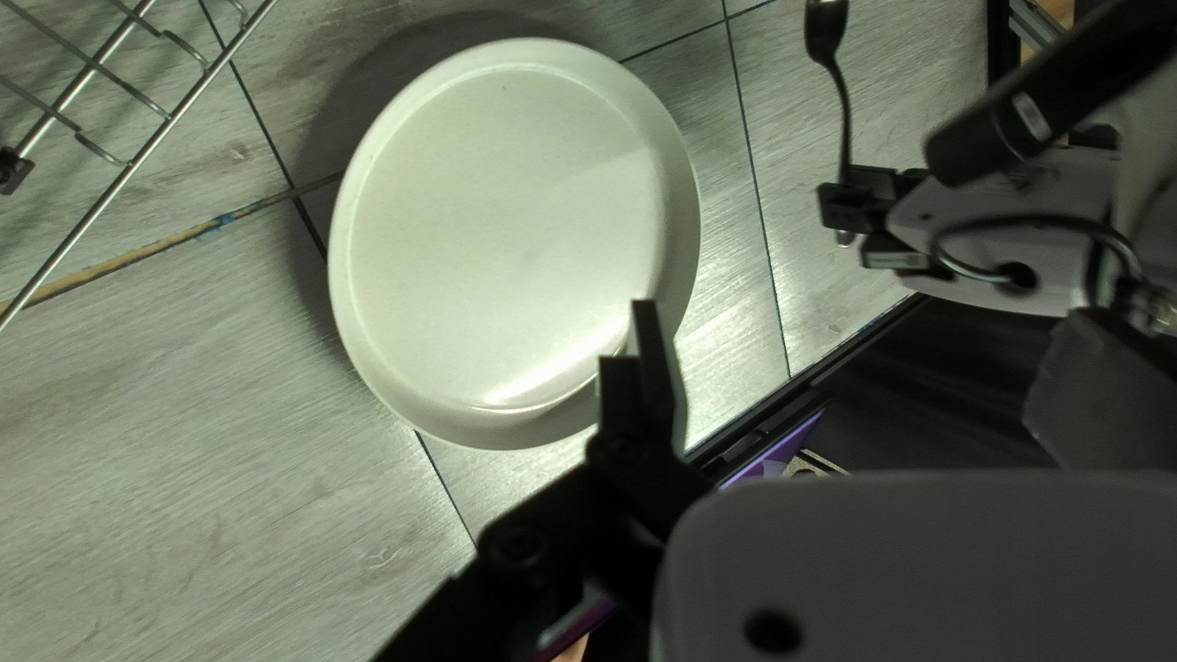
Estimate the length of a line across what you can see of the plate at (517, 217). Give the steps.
Actual size ≈ 25.2 cm
Edge pixels: (375, 394), (645, 87)
Size in the image = √((645 - 375)² + (394 - 87)²) = 409 px
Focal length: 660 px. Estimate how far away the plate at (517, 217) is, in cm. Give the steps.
Depth = focal length × actual size / size in the image = 660 × 25.2 / 409 = 40.7 cm
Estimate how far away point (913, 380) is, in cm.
134.4
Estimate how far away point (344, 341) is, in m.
0.359
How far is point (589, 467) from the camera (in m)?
0.104
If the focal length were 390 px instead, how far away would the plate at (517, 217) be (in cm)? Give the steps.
Depth = focal length × actual size / size in the image = 390 × 25.2 / 409 = 24.0 cm
